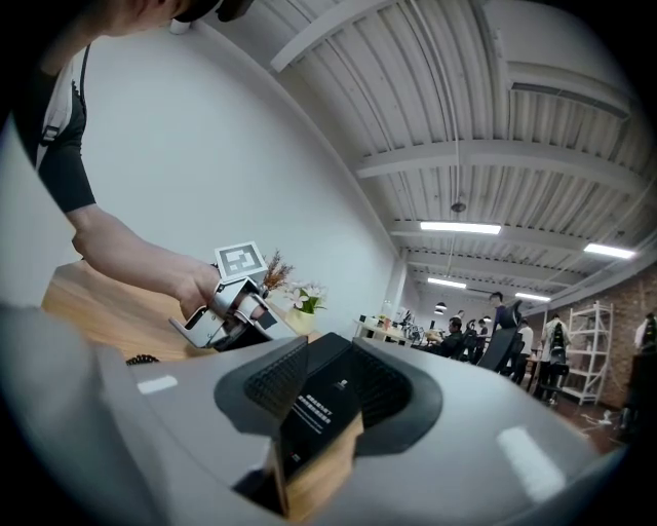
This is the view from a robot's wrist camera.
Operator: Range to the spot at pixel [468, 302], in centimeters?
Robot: 405.3 centimeters or so.
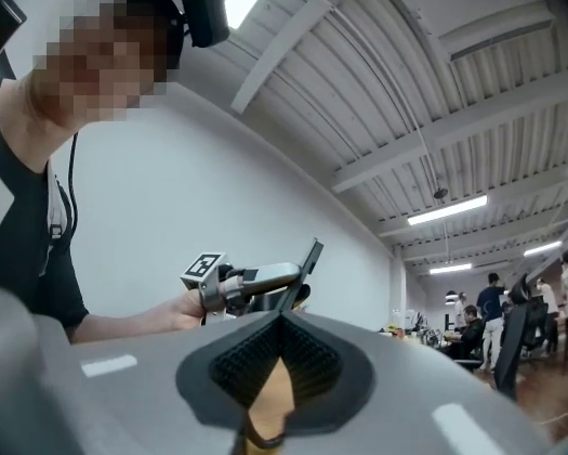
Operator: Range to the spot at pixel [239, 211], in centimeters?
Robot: 149.7 centimeters or so.
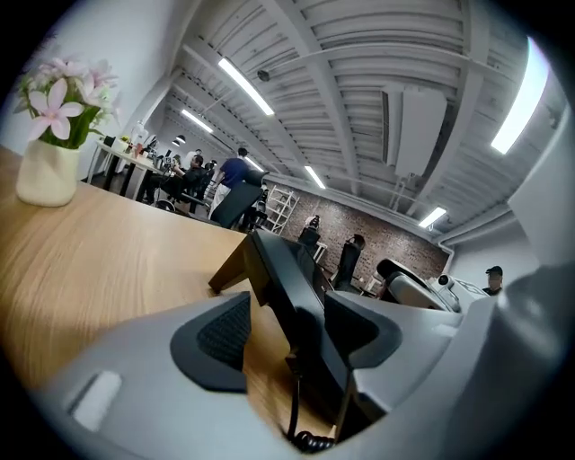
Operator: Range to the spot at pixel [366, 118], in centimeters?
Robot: 167.0 centimeters or so.
